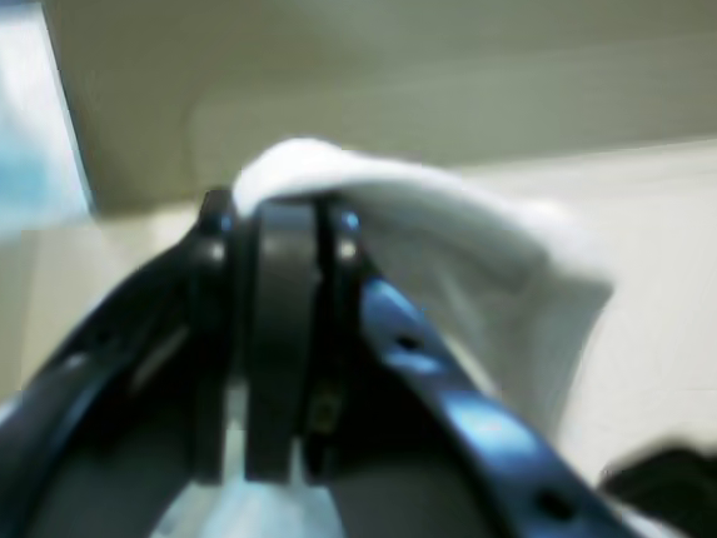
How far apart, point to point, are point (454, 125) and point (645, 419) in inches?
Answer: Roughly 12.1 inches in a straight line.
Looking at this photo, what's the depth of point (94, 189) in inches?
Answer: It's roughly 23.1 inches from the lens.
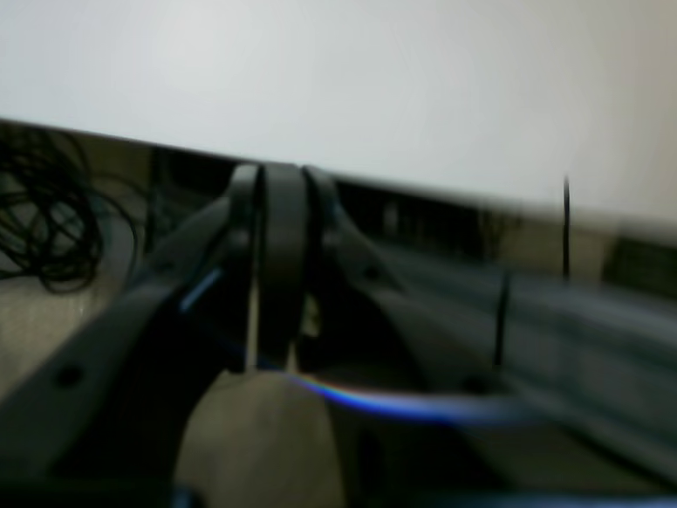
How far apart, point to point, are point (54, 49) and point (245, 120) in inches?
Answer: Roughly 2.9 inches in a straight line.
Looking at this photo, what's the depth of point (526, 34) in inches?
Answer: It's roughly 10.6 inches from the lens.
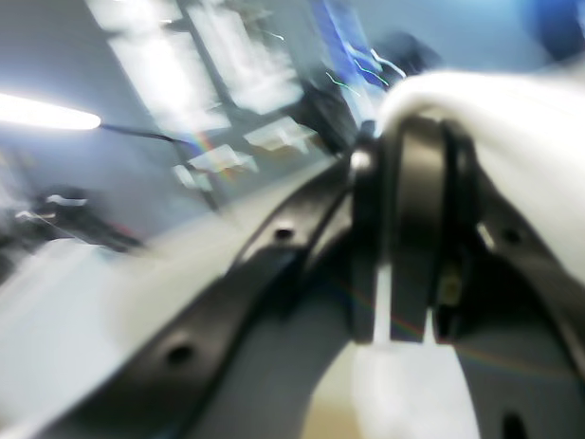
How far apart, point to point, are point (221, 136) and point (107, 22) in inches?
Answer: Roughly 24.7 inches in a straight line.
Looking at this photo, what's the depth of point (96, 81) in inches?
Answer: It's roughly 92.3 inches from the lens.
